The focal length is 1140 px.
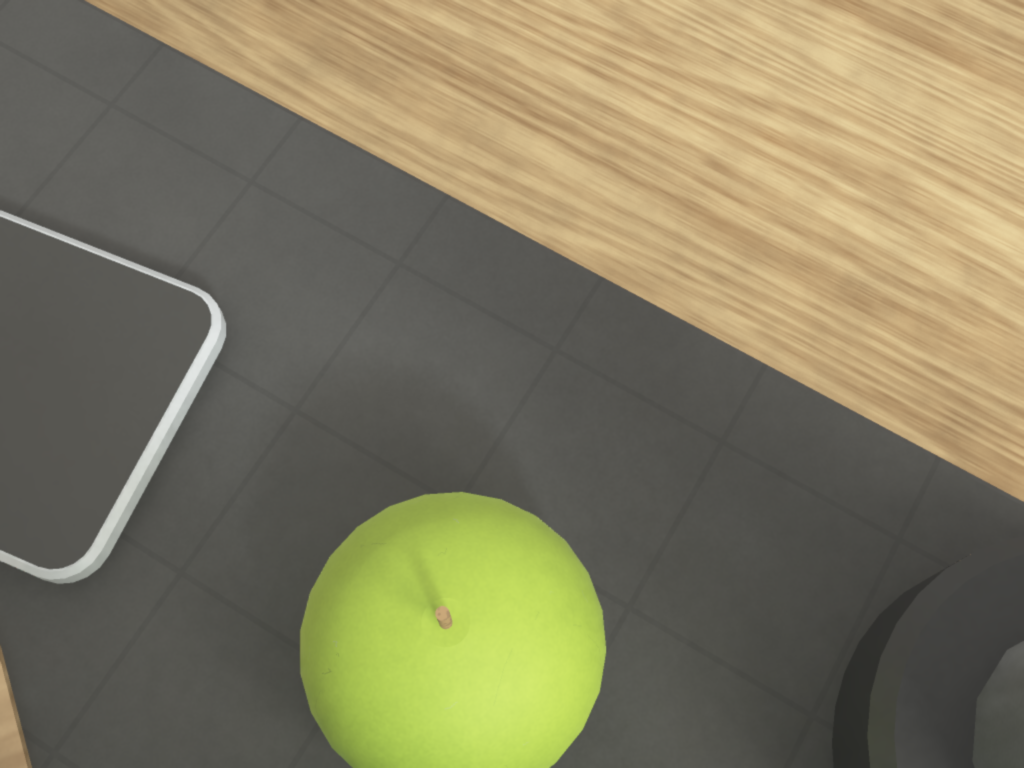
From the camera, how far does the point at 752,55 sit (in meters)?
1.12

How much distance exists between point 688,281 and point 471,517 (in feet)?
2.76

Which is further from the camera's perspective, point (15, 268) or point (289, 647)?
point (15, 268)

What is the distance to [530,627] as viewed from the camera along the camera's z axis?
210 millimetres

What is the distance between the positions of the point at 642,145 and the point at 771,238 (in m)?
0.15

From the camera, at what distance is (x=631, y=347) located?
0.29 metres

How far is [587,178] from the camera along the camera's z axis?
1.07 m

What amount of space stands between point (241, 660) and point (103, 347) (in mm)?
82

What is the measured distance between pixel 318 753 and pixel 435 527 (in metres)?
0.07

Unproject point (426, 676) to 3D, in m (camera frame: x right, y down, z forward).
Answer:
(-0.015, 0.052, 0.205)

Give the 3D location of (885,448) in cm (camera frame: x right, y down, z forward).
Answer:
(9.1, 1.6, 27.9)

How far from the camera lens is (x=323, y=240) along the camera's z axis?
299mm

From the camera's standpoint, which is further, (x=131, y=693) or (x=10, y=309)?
(x=10, y=309)

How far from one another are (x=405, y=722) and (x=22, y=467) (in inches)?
4.71

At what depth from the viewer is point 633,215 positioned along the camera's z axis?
3.477 ft

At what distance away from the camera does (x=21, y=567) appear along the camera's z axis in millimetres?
259

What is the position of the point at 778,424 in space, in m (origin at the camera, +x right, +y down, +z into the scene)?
(0.065, 0.010, 0.281)

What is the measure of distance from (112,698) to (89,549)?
0.03 metres

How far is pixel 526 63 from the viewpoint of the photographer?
1.12 metres

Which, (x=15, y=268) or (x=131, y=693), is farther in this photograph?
(x=15, y=268)

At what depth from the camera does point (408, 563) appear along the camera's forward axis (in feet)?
0.70
